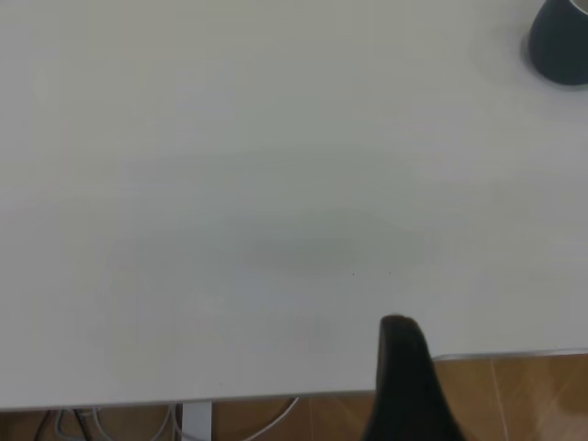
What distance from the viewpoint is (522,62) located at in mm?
558

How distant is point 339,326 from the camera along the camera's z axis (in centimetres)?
44.5

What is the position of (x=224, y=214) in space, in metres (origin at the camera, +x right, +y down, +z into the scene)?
(-0.065, -0.011, 0.482)

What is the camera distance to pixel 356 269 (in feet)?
1.525

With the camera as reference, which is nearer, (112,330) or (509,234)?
(112,330)

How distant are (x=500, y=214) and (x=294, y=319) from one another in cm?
20.1

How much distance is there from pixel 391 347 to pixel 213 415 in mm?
1119

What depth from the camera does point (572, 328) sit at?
45.1 centimetres

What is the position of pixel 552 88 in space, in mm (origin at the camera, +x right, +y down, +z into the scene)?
(243, -134, 547)

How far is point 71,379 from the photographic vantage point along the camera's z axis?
1.388ft

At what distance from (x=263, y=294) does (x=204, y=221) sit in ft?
0.270

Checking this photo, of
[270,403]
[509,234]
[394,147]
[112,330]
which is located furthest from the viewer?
[270,403]

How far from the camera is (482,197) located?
0.496 meters

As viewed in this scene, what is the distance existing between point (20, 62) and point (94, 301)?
0.841 ft

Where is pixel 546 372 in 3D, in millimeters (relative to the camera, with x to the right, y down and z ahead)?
(521, 308, 1204)

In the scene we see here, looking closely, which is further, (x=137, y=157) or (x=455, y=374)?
(x=455, y=374)

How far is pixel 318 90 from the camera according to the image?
53.8 centimetres

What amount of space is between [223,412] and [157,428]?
134 mm

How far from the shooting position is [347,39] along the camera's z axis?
1.851ft

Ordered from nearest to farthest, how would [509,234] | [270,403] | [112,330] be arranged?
1. [112,330]
2. [509,234]
3. [270,403]

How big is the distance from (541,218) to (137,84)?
0.386 metres

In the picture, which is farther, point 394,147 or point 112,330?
point 394,147

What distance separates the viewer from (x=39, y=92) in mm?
527
